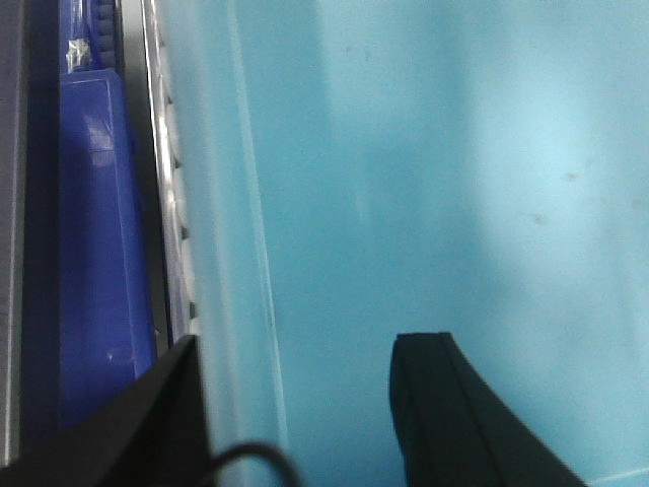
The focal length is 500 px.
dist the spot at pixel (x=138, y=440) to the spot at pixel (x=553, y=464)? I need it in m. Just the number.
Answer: 0.060
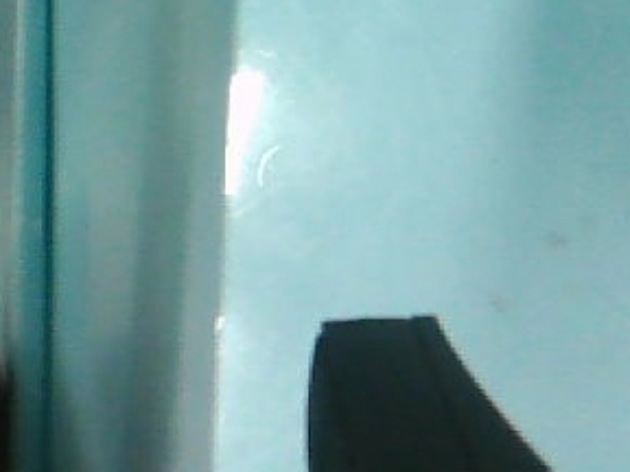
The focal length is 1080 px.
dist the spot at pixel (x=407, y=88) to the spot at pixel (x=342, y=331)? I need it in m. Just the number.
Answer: 0.120
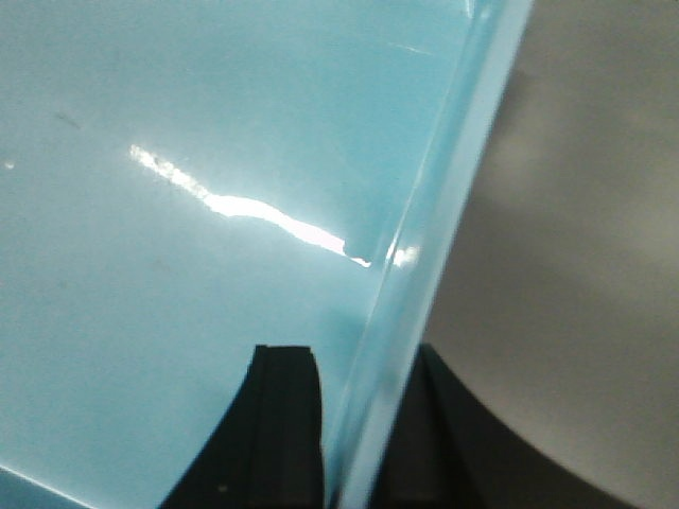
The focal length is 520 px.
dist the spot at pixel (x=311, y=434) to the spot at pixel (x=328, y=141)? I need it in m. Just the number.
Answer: 0.136
